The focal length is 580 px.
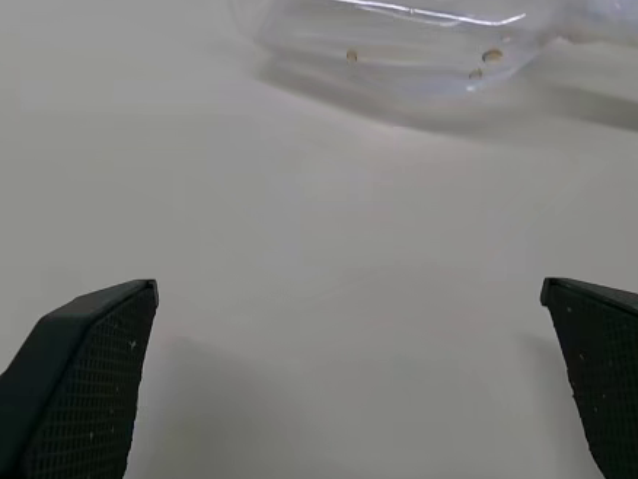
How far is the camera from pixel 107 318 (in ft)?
0.251

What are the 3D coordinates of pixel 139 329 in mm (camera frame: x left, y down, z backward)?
(28, 14, -89)

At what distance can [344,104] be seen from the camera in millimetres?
173

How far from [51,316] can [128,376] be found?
0.054 ft

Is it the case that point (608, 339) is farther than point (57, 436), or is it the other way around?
point (608, 339)

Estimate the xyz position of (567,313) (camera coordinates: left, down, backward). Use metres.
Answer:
(-0.040, 0.012, -0.095)

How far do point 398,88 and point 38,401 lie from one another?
0.142m

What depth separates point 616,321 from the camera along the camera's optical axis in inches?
3.23

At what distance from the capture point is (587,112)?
173 millimetres

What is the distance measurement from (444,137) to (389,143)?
0.053 feet

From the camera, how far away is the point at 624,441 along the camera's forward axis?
0.260 ft

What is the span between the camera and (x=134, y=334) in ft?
0.286

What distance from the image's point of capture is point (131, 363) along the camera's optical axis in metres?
0.085

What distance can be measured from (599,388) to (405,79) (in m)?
0.111

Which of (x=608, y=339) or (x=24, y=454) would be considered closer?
(x=24, y=454)

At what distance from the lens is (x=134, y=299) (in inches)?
3.45

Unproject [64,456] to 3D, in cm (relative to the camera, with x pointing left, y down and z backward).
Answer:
(2.8, 2.4, -6.2)

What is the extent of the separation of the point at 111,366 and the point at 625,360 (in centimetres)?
7.1

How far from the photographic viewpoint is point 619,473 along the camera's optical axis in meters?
0.080
